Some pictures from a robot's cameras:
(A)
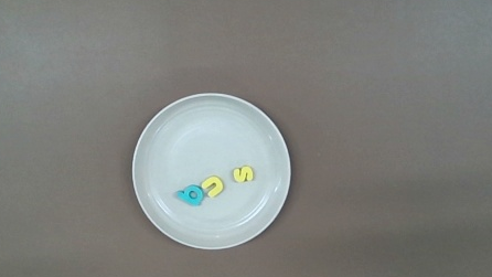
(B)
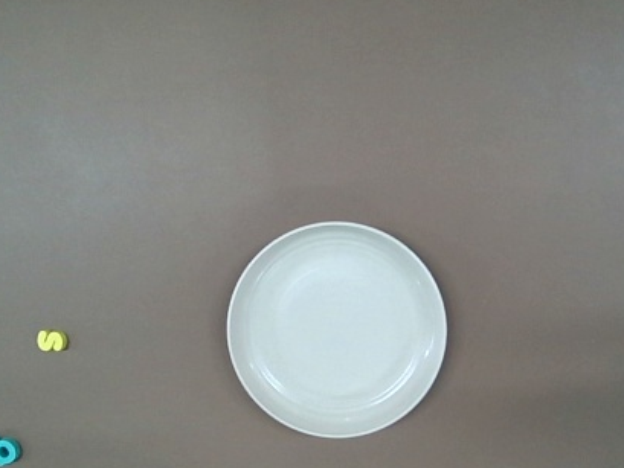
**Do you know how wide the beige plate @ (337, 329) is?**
200 mm.

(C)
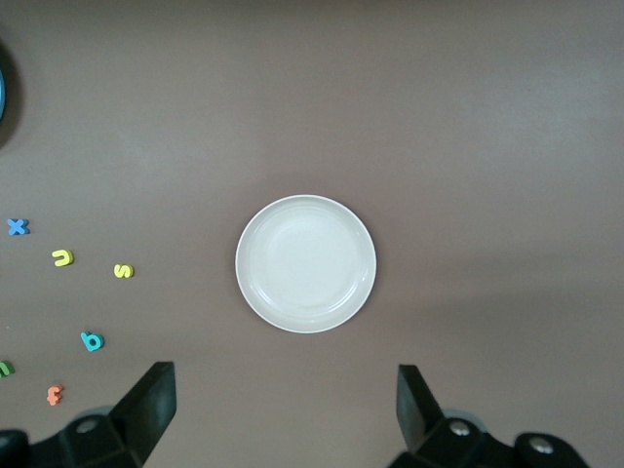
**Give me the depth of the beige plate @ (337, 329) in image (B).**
552 mm.

